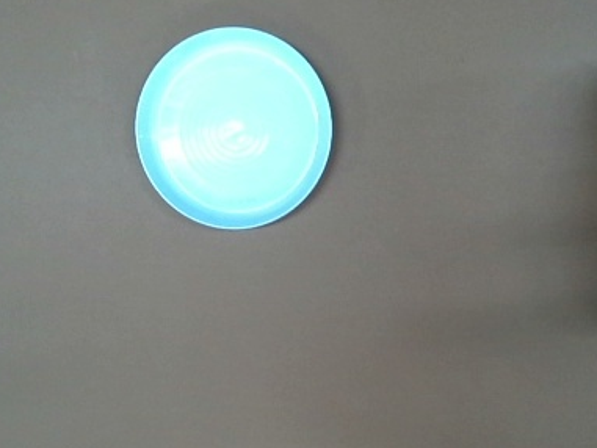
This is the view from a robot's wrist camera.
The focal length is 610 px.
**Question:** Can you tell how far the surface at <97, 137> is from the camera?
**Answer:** 60.2 centimetres.

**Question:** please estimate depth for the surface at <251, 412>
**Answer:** 60.9 centimetres.

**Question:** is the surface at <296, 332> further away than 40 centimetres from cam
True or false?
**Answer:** True.

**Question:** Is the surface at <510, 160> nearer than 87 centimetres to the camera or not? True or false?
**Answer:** True.

